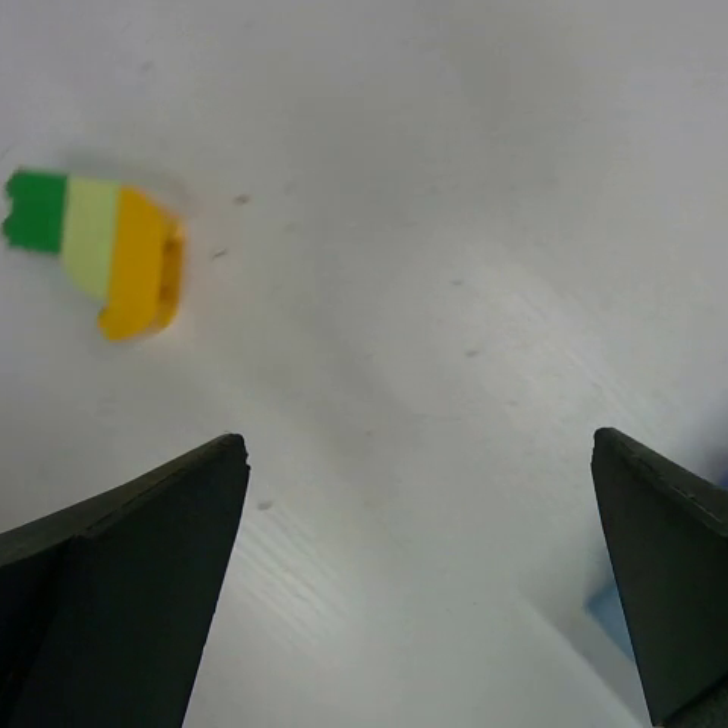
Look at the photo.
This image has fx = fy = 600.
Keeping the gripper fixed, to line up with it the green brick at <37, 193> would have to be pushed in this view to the right.
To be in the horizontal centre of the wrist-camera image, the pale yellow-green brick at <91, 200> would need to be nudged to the right.
